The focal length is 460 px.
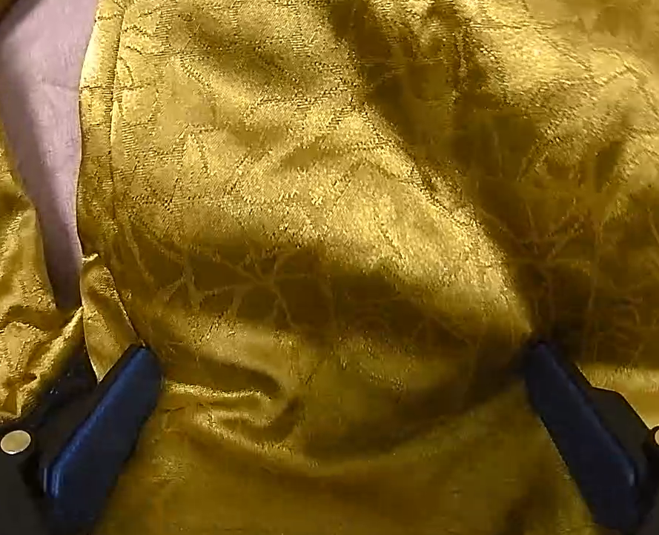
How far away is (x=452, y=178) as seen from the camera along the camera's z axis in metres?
0.095

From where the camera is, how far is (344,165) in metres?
0.095

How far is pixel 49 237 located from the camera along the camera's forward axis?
0.122 m

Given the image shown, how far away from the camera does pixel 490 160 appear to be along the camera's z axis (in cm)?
9.2

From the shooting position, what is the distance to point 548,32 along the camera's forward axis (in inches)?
3.23

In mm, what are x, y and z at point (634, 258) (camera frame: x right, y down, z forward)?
(69, 0, 86)

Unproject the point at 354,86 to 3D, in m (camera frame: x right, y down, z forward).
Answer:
(0.005, -0.039, 0.092)

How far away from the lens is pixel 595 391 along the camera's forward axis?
0.081m

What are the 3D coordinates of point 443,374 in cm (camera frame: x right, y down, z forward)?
(2.6, 2.5, 10.2)

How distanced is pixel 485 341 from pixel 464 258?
0.80 inches

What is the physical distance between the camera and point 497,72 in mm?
85

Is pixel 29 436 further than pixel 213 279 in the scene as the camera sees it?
No

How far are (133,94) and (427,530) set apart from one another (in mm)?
130

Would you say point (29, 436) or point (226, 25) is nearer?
point (29, 436)

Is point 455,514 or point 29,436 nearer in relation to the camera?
point 29,436

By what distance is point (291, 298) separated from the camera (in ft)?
0.332

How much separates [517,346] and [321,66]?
0.078 metres

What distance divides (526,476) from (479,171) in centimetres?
7.6

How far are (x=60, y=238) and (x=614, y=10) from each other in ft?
0.545

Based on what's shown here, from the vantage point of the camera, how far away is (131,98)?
9.9 cm

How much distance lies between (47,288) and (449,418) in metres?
0.113
